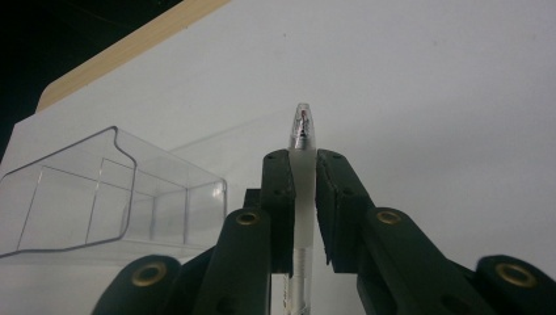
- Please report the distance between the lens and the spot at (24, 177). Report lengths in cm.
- 20.4 centimeters
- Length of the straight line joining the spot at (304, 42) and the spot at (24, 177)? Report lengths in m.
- 0.242 meters
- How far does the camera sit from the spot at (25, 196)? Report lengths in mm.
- 209 millimeters
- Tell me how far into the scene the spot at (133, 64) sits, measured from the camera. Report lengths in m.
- 0.383 meters
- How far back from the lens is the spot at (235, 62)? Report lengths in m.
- 0.287 meters
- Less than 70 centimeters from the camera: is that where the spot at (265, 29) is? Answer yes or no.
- yes
